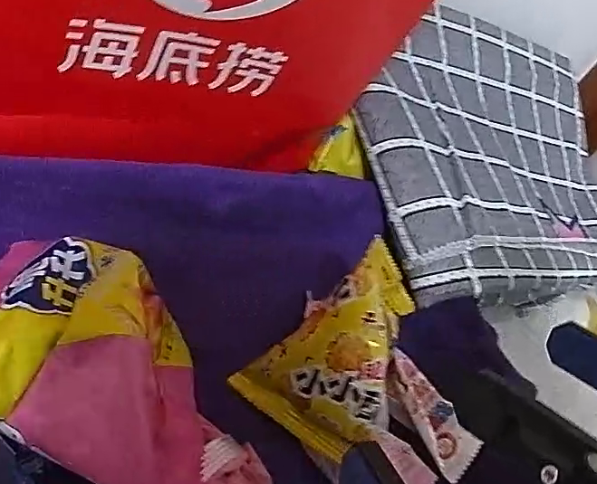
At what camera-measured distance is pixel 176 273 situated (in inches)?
10.24

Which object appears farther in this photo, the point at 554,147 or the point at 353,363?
the point at 554,147

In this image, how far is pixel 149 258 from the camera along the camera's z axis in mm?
257

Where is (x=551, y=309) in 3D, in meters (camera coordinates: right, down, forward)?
(0.223, 0.052, 0.449)

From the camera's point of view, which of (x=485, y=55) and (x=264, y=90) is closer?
(x=264, y=90)

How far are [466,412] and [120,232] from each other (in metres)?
0.17

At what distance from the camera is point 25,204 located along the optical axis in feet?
0.71

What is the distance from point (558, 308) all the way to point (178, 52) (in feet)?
1.29

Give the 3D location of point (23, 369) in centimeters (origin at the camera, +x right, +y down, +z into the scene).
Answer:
(-8.0, 3.7, 14.6)

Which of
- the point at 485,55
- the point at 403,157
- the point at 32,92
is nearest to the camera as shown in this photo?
the point at 32,92

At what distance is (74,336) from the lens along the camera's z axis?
0.15 m

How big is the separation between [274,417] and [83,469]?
0.10m

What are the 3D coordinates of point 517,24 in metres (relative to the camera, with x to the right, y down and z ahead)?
(0.222, -0.212, 0.488)

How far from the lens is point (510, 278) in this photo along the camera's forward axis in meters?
0.33

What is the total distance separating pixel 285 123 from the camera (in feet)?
0.91

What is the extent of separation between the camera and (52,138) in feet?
0.73

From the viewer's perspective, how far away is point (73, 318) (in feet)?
0.52

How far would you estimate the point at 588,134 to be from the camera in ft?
2.11

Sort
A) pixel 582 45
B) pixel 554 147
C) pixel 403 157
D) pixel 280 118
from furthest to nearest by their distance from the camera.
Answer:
pixel 582 45, pixel 554 147, pixel 403 157, pixel 280 118

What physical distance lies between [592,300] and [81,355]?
1.681 feet

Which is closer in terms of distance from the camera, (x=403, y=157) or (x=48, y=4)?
(x=48, y=4)

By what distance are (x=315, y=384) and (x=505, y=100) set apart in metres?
0.34

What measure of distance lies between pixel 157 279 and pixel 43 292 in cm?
9.1
